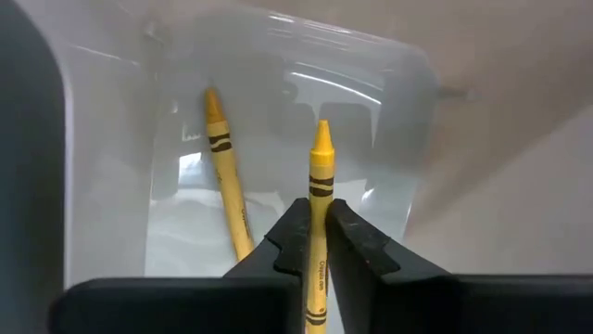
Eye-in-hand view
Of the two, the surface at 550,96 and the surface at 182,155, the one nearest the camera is the surface at 550,96.
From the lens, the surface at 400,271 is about 60 millimeters away.
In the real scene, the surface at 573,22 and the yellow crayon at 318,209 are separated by 88 millimeters, point to point.
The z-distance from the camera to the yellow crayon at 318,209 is 96 millimeters.
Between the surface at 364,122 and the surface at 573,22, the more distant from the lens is the surface at 364,122.
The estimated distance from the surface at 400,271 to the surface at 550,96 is 73 millimeters.
